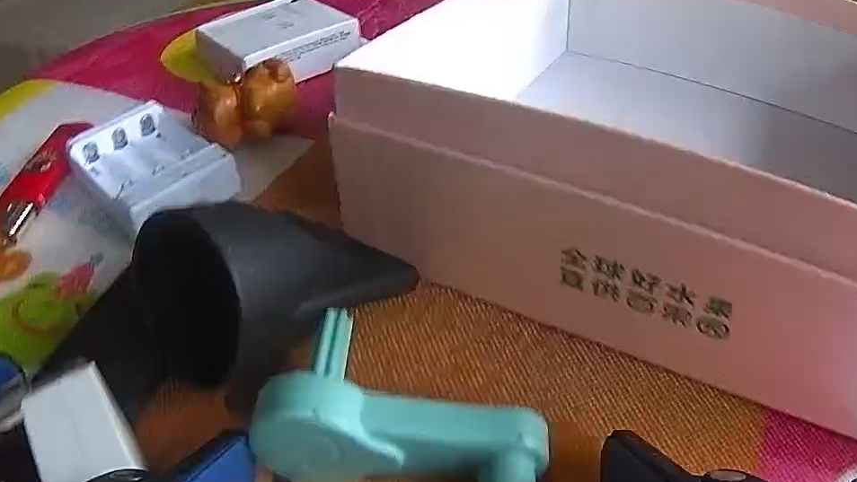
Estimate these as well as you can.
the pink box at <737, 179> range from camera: 13.8 centimeters
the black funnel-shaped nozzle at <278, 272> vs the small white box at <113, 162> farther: The small white box
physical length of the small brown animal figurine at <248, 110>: 4.6 centimeters
